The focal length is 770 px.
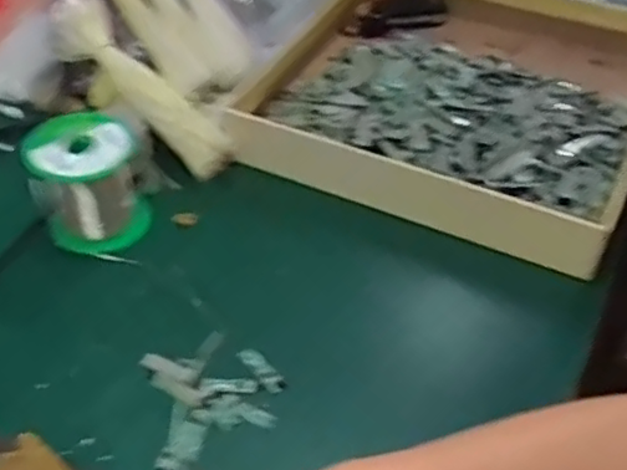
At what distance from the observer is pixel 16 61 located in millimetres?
637

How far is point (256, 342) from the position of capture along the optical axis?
0.627 m

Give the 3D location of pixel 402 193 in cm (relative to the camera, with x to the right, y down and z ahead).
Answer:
(6.1, -2.8, 53.3)

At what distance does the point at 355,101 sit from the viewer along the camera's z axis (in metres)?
0.586

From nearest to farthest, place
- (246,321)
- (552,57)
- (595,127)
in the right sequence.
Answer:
(595,127), (246,321), (552,57)

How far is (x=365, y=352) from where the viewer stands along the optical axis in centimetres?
62.0

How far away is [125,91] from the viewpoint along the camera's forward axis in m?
0.586

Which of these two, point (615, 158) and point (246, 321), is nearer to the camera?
point (615, 158)

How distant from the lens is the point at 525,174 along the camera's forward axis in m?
0.516

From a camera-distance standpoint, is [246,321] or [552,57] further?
[552,57]

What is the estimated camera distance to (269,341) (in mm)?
627

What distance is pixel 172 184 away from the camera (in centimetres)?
57.5

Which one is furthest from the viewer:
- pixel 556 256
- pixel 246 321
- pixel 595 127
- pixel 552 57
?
pixel 552 57

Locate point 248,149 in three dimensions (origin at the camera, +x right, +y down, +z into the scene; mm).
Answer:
(-49, -64, 580)

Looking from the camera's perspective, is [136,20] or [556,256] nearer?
[556,256]

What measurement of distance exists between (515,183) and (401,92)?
112mm

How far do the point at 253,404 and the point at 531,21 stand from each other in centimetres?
40.6

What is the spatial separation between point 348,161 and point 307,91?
0.358 feet

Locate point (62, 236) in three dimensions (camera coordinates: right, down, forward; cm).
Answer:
(-18.0, 0.1, 54.4)

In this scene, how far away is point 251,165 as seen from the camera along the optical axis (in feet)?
1.930

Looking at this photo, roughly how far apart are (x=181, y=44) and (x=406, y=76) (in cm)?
18.2

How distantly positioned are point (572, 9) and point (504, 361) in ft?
0.923

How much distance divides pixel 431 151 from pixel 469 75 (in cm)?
7.3
